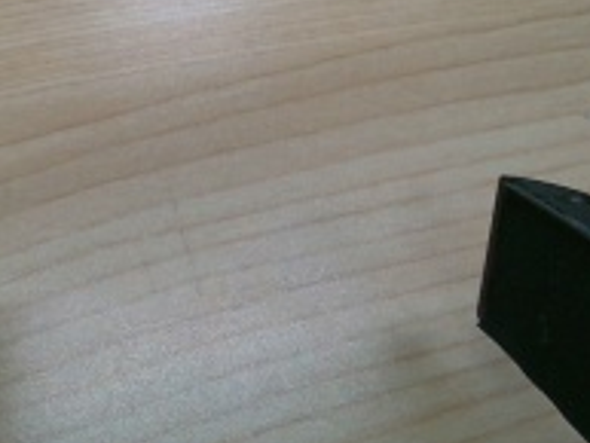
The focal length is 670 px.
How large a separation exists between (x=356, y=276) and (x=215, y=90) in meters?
0.05

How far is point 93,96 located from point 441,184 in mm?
72

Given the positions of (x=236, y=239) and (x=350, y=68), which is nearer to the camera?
(x=236, y=239)

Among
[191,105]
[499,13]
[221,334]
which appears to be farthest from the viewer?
[499,13]

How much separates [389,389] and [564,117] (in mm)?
73

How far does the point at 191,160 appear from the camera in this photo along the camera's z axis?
0.13m

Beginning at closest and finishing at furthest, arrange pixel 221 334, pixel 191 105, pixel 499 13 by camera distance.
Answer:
pixel 221 334 < pixel 191 105 < pixel 499 13

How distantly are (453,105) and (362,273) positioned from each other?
46 mm

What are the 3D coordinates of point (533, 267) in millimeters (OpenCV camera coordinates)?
(29, 5, 90)

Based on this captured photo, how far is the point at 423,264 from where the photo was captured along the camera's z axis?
12.7 centimetres

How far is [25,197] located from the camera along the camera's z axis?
11.7cm

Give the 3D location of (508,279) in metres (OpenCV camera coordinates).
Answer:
(0.027, 0.007, 0.095)

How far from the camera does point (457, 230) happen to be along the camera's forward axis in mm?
132

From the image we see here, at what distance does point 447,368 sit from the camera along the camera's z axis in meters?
0.12

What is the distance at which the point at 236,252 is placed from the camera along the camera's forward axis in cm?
12.1

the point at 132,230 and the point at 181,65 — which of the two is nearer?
the point at 132,230

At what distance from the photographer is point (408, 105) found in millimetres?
145

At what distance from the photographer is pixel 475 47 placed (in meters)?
0.16

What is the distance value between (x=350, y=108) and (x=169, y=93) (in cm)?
3.8

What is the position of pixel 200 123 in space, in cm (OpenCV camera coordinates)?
(-1.9, -2.0, 13.3)

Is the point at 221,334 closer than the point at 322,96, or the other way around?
the point at 221,334

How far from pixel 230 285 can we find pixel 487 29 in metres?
0.09

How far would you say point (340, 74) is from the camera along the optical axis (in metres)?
0.15
